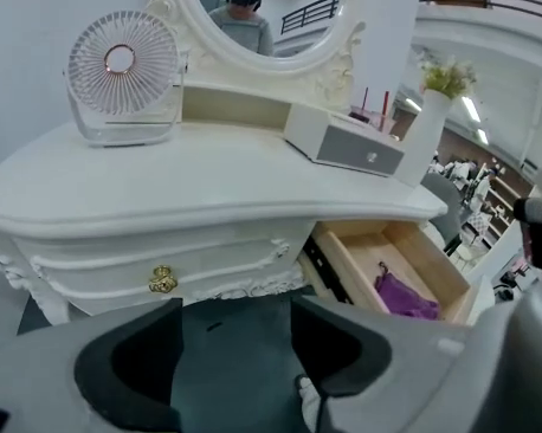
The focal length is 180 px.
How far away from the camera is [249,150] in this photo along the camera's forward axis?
27.8cm

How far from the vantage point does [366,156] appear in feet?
1.084

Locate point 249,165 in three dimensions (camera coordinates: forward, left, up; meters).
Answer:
(0.232, 0.028, 0.069)

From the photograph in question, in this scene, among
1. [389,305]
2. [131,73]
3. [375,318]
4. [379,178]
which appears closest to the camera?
[375,318]

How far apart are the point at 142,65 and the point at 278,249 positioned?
304 mm

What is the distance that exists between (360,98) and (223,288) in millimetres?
748

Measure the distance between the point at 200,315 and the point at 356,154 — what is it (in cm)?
85.5

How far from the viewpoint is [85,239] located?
3.82 inches

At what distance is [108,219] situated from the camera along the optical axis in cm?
10.1

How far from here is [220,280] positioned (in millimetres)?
252

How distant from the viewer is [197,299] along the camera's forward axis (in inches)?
10.12

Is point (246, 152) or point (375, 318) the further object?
point (246, 152)

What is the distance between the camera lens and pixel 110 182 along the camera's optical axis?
0.424ft

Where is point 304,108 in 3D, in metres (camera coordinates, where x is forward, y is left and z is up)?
(0.319, -0.071, 0.209)

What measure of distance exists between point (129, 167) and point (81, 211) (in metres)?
0.082

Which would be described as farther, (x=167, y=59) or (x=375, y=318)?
(x=167, y=59)

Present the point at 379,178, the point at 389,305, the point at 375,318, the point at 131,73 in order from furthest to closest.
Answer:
the point at 379,178
the point at 389,305
the point at 131,73
the point at 375,318

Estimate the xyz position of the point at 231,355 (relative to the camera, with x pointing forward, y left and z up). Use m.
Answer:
(0.645, 0.147, -0.600)

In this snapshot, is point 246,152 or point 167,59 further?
point 246,152

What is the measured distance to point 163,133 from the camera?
218mm

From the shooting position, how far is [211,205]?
0.146 meters

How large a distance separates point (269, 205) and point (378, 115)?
60.6 cm

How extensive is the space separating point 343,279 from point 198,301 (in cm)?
22.5
